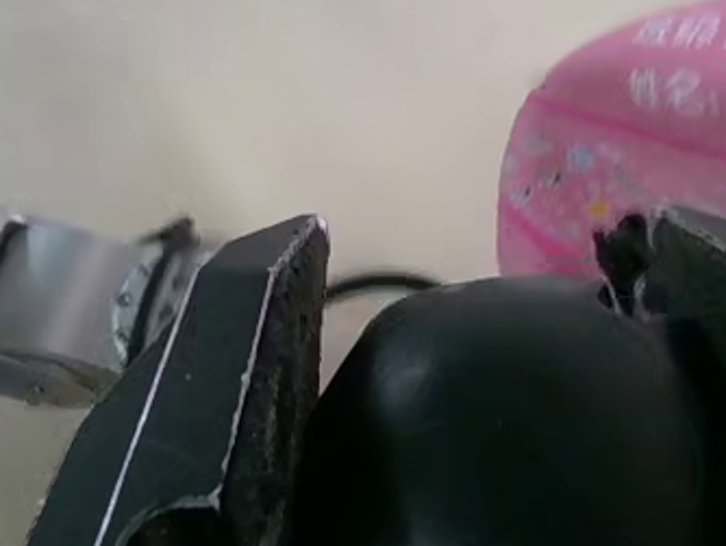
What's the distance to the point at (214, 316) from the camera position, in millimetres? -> 71
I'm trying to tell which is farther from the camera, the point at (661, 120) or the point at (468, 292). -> point at (661, 120)
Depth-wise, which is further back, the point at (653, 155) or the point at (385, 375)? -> point at (653, 155)
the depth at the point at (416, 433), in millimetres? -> 71
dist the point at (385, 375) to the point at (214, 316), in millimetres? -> 16
